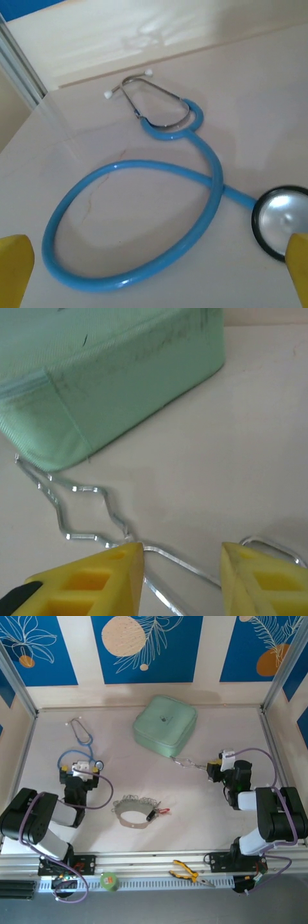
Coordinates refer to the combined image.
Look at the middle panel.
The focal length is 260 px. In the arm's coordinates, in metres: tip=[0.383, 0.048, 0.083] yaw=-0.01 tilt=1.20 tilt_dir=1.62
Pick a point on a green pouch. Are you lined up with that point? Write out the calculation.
Green pouch: pixel (101, 373)
Spot straight below the gripper: (197, 602)
Gap right in the picture ≈ -0.064 m
Gap up in the picture ≈ 0.148 m
Picture right, in the arm's axes = (cos(yaw), sin(yaw)) = (cos(-0.01), sin(-0.01)) = (1.000, -0.010)
Picture up, in the arm's axes = (-sin(yaw), cos(yaw)) = (0.010, 1.000)
Move = gap right × picture right + gap up × picture up = -0.064 × (1.000, -0.010) + 0.148 × (0.010, 1.000) = (-0.063, 0.149) m
Goal = tip + move = (0.383, 0.048) + (-0.063, 0.149) = (0.320, 0.197) m
Distance to move = √((-0.063)² + 0.149²) = 0.162 m
Lined up (within 0.02 m)? 0.162 ≥ 0.02, so no
